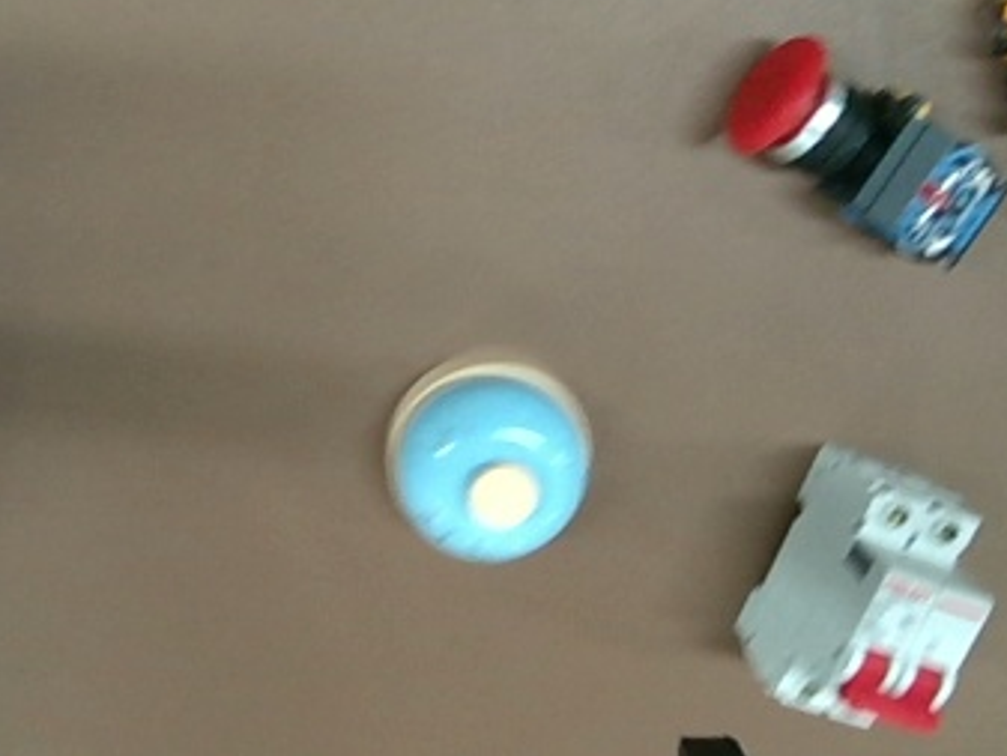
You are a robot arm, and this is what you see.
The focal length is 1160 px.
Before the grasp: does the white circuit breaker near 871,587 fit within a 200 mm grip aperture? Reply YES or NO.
YES
